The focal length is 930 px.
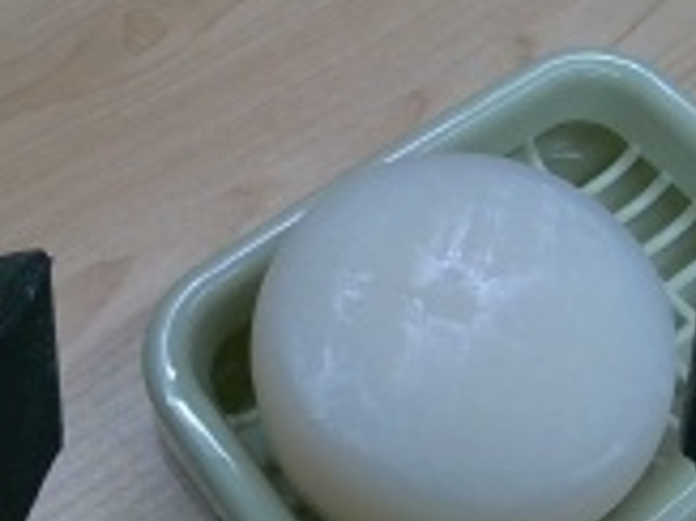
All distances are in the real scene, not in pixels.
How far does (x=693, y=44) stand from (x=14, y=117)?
17.0 centimetres

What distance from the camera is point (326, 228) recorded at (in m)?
0.148

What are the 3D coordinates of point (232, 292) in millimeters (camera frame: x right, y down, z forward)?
(-21, 6, 164)

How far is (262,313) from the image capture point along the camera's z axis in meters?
0.146

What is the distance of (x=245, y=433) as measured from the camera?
16.0 cm

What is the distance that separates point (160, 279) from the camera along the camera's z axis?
20.0 cm

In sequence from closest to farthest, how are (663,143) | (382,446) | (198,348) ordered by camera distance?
(382,446)
(198,348)
(663,143)

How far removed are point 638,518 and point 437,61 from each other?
0.417 feet

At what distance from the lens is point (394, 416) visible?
0.134 meters

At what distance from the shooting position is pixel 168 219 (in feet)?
0.681

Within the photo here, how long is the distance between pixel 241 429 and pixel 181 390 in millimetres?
14

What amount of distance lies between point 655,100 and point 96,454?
0.133 meters

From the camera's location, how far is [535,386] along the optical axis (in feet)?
0.445

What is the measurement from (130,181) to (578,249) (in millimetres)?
110

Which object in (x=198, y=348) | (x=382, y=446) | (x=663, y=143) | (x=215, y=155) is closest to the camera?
(x=382, y=446)

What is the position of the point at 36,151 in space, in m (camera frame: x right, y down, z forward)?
(-0.074, -0.026, 0.215)

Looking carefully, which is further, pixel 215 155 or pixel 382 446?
pixel 215 155

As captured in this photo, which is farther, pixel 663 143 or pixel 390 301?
pixel 663 143

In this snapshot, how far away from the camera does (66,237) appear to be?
20.4 cm

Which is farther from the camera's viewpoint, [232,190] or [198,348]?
[232,190]

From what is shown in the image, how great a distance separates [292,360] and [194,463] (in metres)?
0.028

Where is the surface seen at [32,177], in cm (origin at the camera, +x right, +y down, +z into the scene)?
(-7.4, -1.9, 21.1)

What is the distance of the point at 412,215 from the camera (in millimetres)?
147
